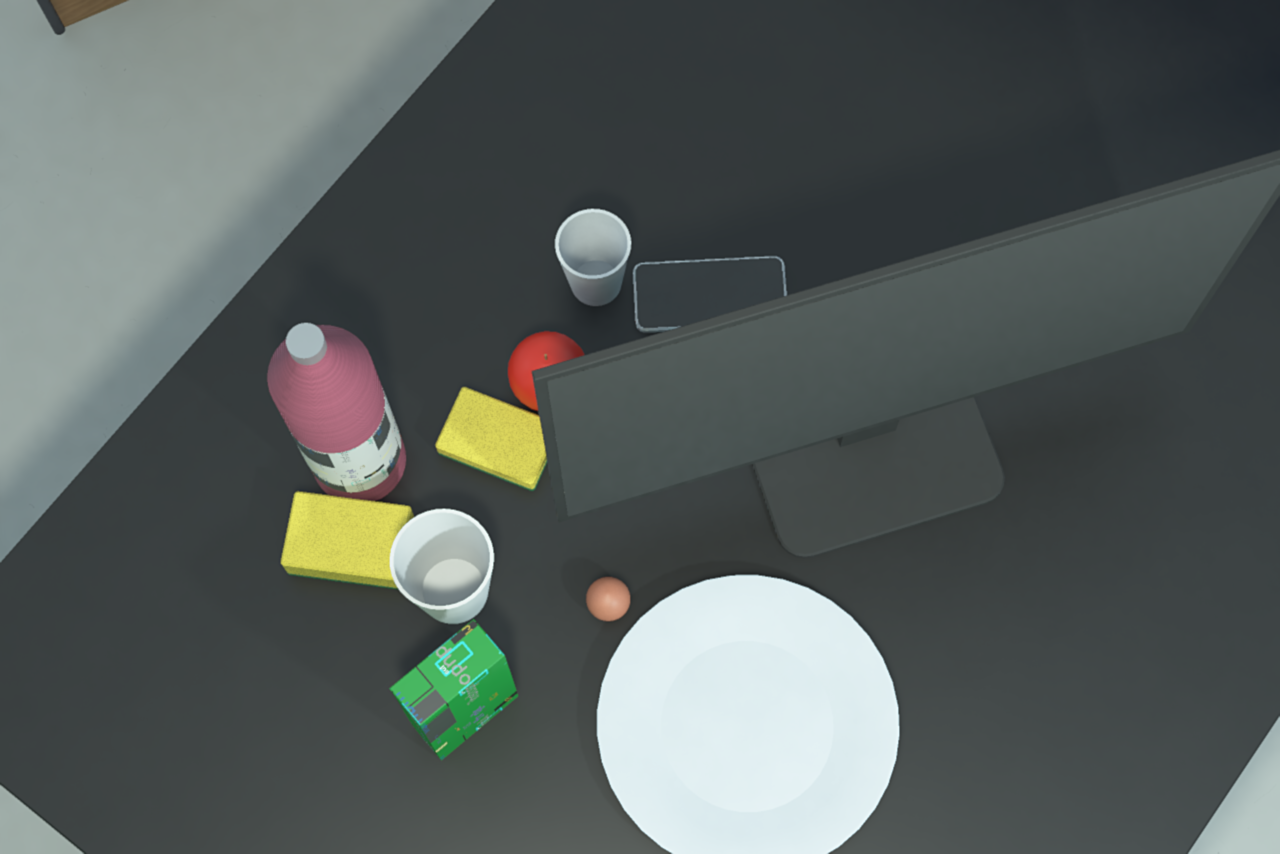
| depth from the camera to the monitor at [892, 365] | 1.7m |
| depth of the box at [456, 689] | 1.7m |
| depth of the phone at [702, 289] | 2.0m |
